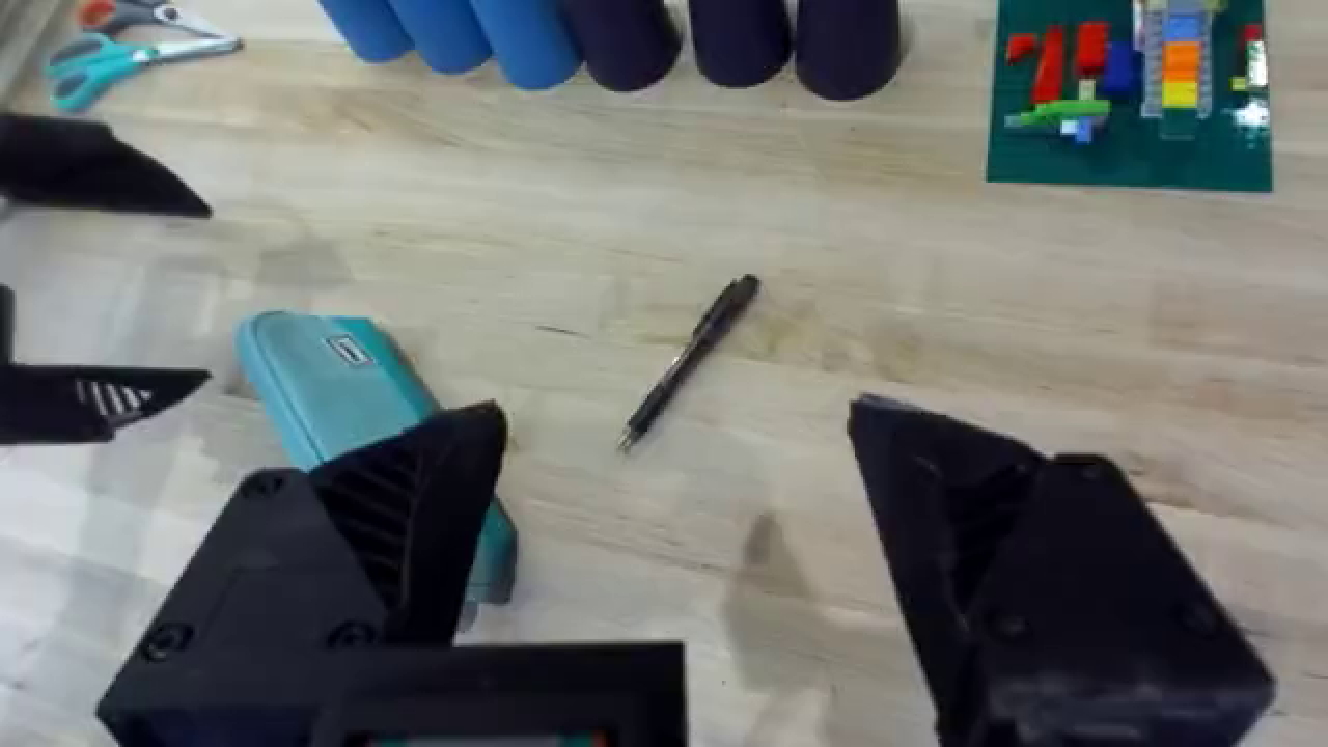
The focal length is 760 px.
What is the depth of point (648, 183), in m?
0.55
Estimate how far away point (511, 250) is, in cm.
55.5
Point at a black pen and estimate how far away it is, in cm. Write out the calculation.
Position in the image: (731, 303)
Endpoints: (619, 446), (752, 276)
Apparent size = sqrt((752 - 619)**2 + (446 - 276)**2) = 216 px
Actual size ~ 14.0 cm
Depth = focal length * actual size / apparent size = 760 * 14.0 / 216 = 49.3 cm
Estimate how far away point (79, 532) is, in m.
0.56
